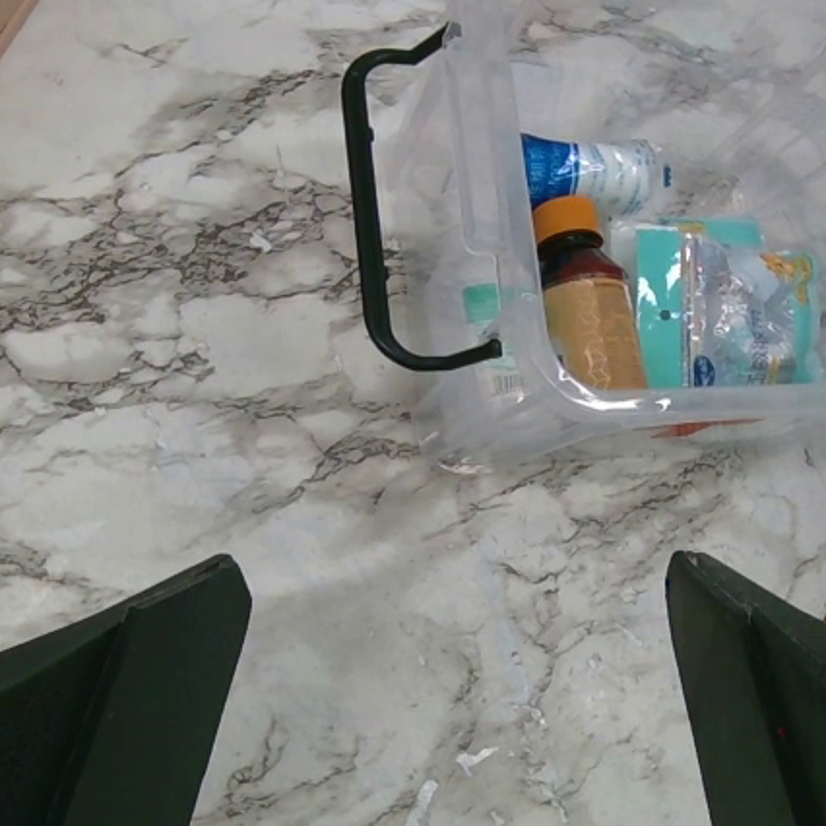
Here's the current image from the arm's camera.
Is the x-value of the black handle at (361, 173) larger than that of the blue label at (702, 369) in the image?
No

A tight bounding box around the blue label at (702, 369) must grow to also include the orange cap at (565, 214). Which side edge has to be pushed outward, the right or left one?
Left

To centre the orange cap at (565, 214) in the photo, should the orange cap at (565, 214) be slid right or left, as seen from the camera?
Left

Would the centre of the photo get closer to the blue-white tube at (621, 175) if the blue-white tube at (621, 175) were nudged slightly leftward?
Yes

